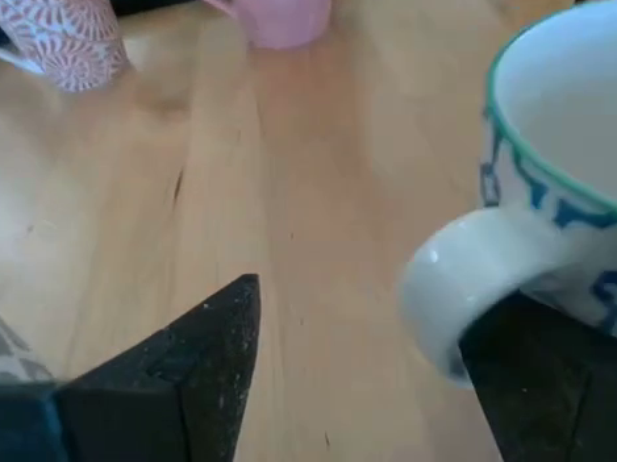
Describe the pink mug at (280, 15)'s position with the gripper's fingertips as the reference point: three values x, y, z in millimetres, camera axes x forward, y left, z up. (209, 31, 175)
Please report the offset of the handle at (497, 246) from the fingertips as a signed x, y, z triple in millimetres along the camera axes x forward, y left, z up. (-34, -23, 15)
